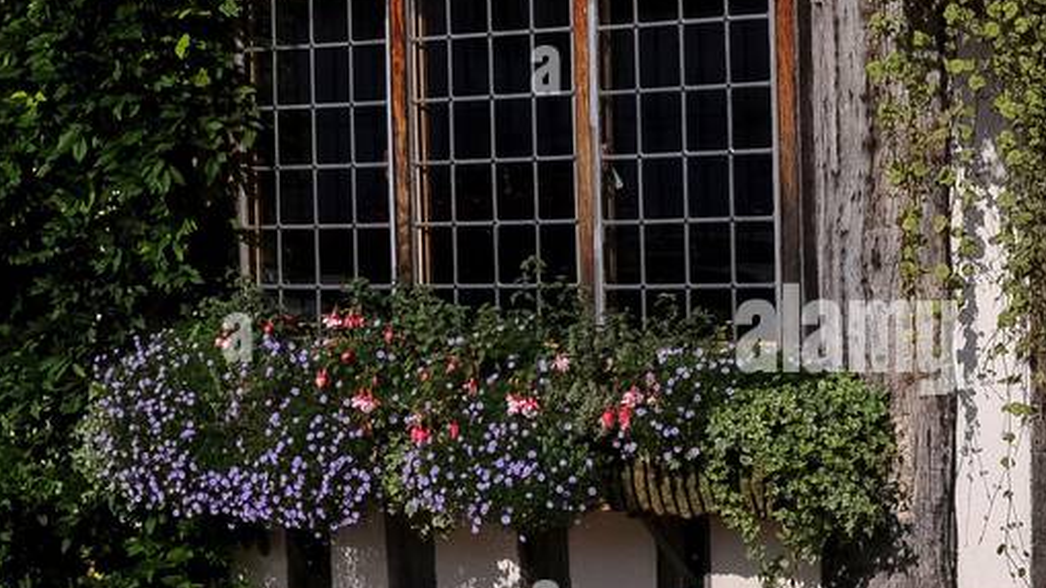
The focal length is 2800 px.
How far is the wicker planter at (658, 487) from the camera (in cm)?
728.9
